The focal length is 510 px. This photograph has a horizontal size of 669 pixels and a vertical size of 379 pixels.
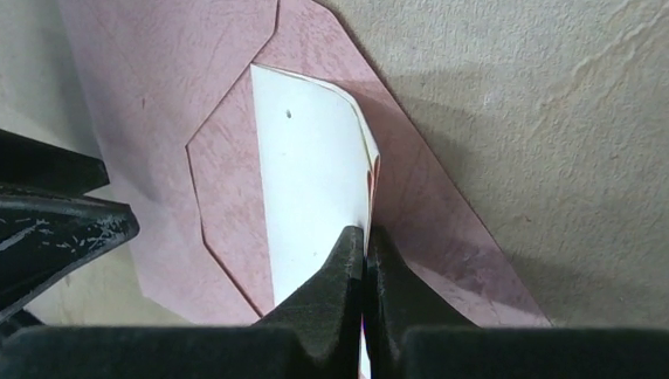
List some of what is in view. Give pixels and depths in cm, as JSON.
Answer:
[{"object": "letter", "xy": [316, 164], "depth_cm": 15.4}]

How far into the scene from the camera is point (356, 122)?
13.7 centimetres

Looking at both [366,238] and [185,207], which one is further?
[185,207]

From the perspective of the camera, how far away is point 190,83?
0.171 metres

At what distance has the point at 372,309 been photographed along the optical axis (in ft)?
0.321

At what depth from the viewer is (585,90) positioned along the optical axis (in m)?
0.099

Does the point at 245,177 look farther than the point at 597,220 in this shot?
Yes

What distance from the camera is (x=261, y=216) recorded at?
0.182 metres

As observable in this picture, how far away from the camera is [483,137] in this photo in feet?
0.386

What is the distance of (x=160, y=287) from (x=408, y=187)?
6.67 inches

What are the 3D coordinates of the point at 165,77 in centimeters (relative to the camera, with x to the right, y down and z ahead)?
(-5.8, -3.8, 17.8)

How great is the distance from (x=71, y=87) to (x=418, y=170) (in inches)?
6.39

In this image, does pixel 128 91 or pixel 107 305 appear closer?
pixel 128 91

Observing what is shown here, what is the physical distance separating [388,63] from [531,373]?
10.1 cm

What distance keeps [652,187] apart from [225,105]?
4.85 inches

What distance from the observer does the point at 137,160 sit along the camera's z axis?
21.6 cm

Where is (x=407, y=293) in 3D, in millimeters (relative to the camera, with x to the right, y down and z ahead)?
(15, 21, 104)

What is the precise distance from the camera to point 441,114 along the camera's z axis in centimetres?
12.1
